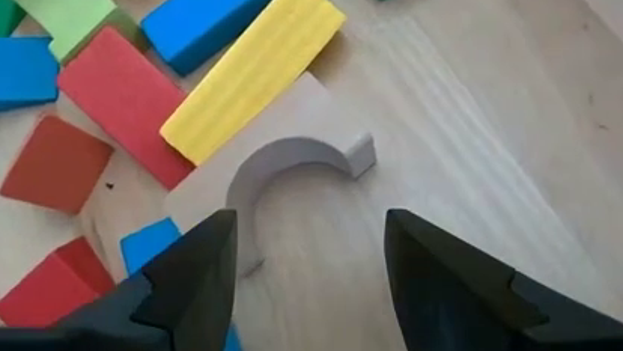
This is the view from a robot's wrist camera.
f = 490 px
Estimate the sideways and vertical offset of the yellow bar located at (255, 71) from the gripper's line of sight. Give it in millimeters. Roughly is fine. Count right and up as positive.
[-14, +20]
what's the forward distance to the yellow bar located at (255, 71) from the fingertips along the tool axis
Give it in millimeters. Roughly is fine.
65
